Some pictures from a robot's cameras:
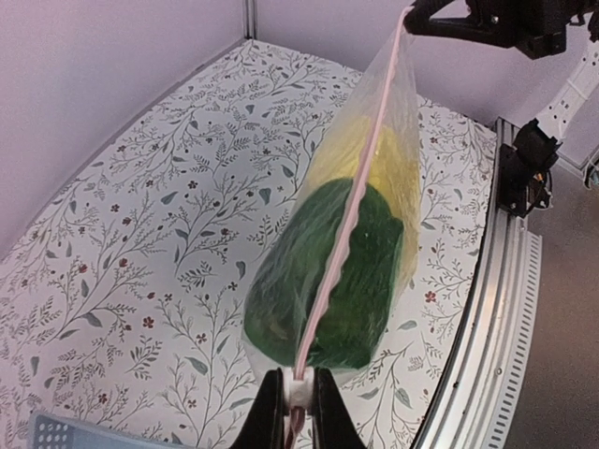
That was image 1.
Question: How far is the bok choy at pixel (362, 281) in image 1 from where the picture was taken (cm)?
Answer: 13.8

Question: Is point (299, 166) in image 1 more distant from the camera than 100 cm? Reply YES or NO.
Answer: NO

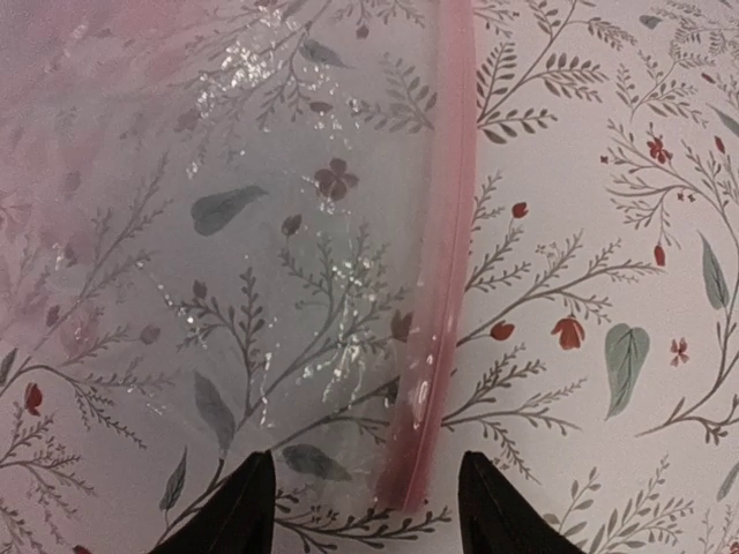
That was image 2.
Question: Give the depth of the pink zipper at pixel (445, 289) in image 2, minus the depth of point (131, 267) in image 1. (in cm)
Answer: -30.0

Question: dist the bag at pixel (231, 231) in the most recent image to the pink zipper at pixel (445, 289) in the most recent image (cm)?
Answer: 8.1

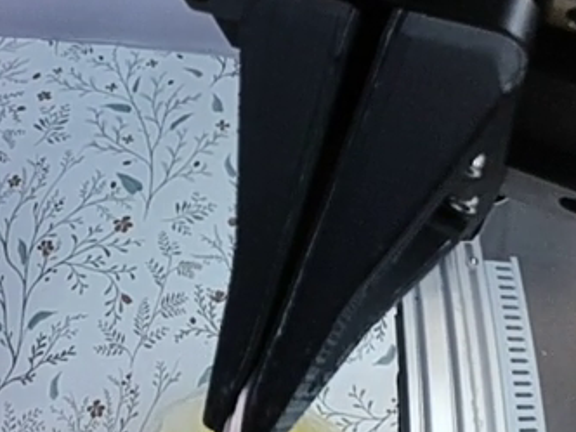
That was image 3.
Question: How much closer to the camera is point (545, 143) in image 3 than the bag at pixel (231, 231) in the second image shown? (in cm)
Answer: 2.5

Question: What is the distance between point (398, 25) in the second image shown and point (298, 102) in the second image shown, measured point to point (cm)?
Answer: 6.5

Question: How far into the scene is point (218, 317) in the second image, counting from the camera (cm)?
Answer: 13.4

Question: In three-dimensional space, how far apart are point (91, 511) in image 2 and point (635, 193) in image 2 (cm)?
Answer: 26.2

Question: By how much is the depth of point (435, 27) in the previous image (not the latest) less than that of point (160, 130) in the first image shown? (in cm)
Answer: 42.0

